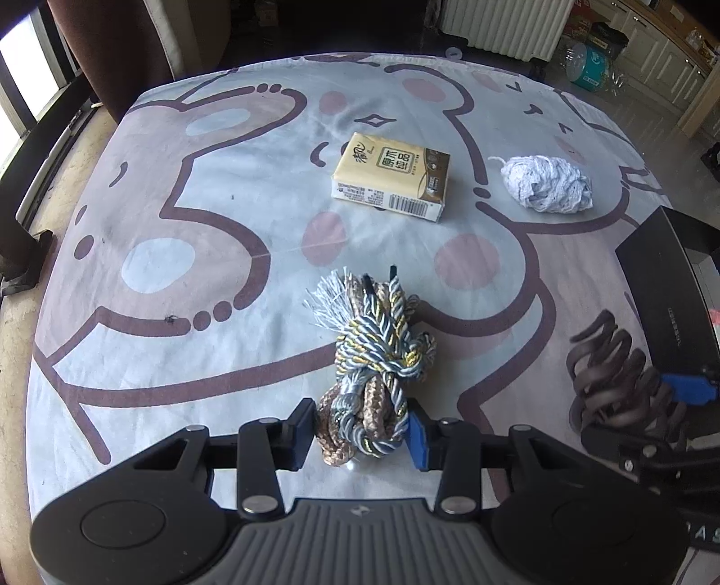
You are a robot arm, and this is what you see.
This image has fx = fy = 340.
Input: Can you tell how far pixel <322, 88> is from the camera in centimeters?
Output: Around 28.0 cm
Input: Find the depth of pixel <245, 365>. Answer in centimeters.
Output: Around 17.8 cm
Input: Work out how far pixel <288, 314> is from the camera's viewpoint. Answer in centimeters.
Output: Around 18.9 cm
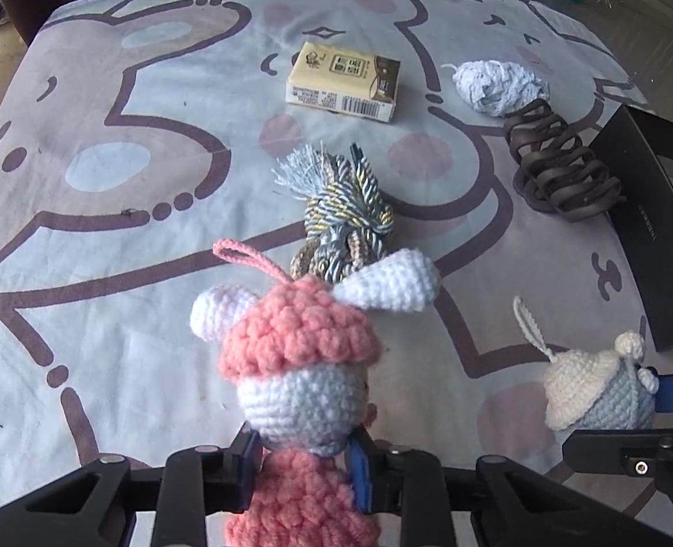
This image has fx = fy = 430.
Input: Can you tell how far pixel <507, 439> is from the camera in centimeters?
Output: Around 20.7 cm
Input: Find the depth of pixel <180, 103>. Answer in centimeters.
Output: Around 28.5 cm
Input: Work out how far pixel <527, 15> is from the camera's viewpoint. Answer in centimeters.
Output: Around 43.2 cm
